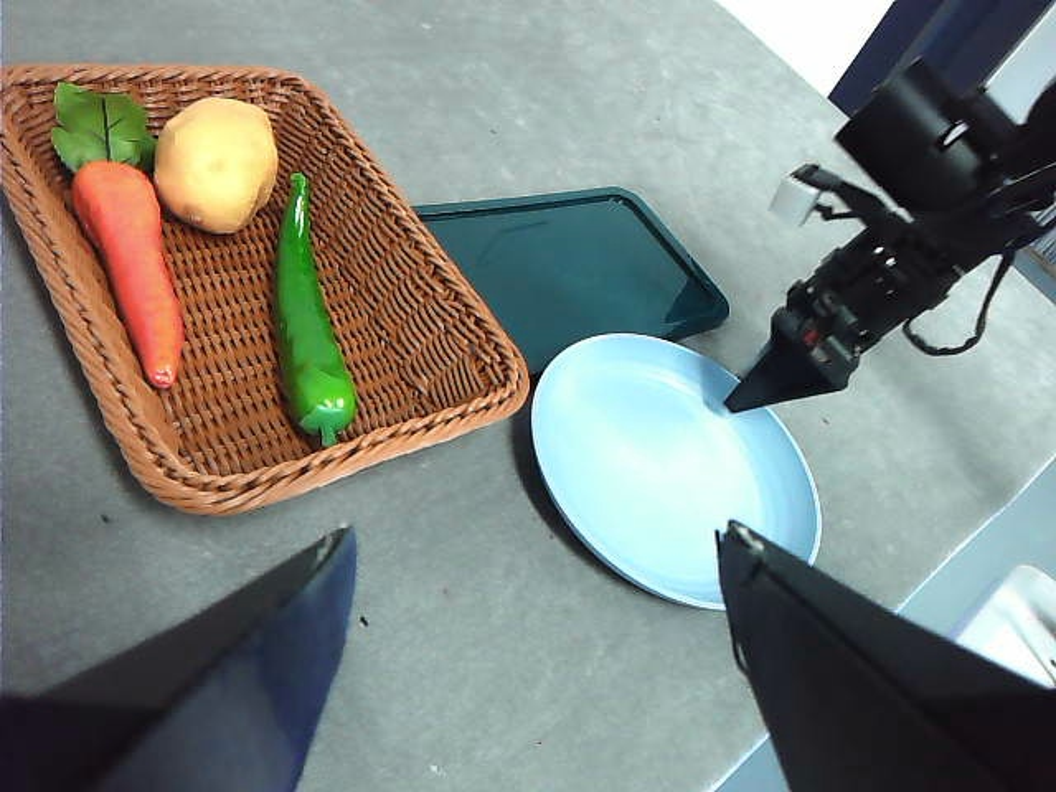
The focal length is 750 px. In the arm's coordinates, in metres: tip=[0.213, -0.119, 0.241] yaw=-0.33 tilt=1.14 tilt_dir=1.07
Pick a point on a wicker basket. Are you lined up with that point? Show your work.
Wicker basket: pixel (480, 398)
Spot straight below the gripper: below the image
Error right in the image ≈ 0.025 m
Error up in the image ≈ 0.185 m
Image right, in the arm's axes = (cos(yaw), sin(yaw)) = (cos(-0.33), sin(-0.33)) = (0.946, -0.324)
Image up, in the arm's axes = (-sin(yaw), cos(yaw)) = (0.324, 0.946)
Move = error right × image right + error up × image up = 0.025 × (0.946, -0.324) + 0.185 × (0.324, 0.946) = (0.084, 0.167) m
New position = tip + move = (0.213, -0.119) + (0.084, 0.167) = (0.297, 0.048) m
Length of the move = √(0.084² + 0.167²) = 0.187 m
Lined up (within 0.02 m)? 0.187 ≥ 0.02, so no
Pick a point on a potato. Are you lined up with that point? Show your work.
Potato: pixel (216, 160)
Spot straight below the gripper: below the image
Error right in the image ≈ -0.132 m
Error up in the image ≈ 0.303 m
Image right, in the arm's axes = (cos(yaw), sin(yaw)) = (cos(-0.33), sin(-0.33)) = (0.946, -0.324)
Image up, in the arm's axes = (-sin(yaw), cos(yaw)) = (0.324, 0.946)
Move = error right × image right + error up × image up = -0.132 × (0.946, -0.324) + 0.303 × (0.324, 0.946) = (-0.027, 0.329) m
New position = tip + move = (0.213, -0.119) + (-0.027, 0.329) = (0.186, 0.210) m
Length of the move = √((-0.027)² + 0.329²) = 0.330 m
Lined up (within 0.02 m)? 0.330 ≥ 0.02, so no
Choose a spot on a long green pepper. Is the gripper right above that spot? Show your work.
Long green pepper: pixel (309, 315)
Spot straight below the gripper: below the image
Error right in the image ≈ -0.066 m
Error up in the image ≈ 0.232 m
Image right, in the arm's axes = (cos(yaw), sin(yaw)) = (cos(-0.33), sin(-0.33)) = (0.946, -0.324)
Image up, in the arm's axes = (-sin(yaw), cos(yaw)) = (0.324, 0.946)
Move = error right × image right + error up × image up = -0.066 × (0.946, -0.324) + 0.232 × (0.324, 0.946) = (0.013, 0.241) m
New position = tip + move = (0.213, -0.119) + (0.013, 0.241) = (0.226, 0.122) m
Length of the move = √(0.013² + 0.241²) = 0.241 m
Lined up (within 0.02 m)? 0.241 ≥ 0.02, so no
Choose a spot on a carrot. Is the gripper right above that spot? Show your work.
Carrot: pixel (124, 266)
Spot straight below the gripper: below the image
Error right in the image ≈ -0.155 m
Error up in the image ≈ 0.231 m
Image right, in the arm's axes = (cos(yaw), sin(yaw)) = (cos(-0.33), sin(-0.33)) = (0.946, -0.324)
Image up, in the arm's axes = (-sin(yaw), cos(yaw)) = (0.324, 0.946)
Move = error right × image right + error up × image up = -0.155 × (0.946, -0.324) + 0.231 × (0.324, 0.946) = (-0.072, 0.269) m
New position = tip + move = (0.213, -0.119) + (-0.072, 0.269) = (0.141, 0.150) m
Length of the move = √((-0.072)² + 0.269²) = 0.278 m
Lined up (within 0.02 m)? 0.278 ≥ 0.02, so no
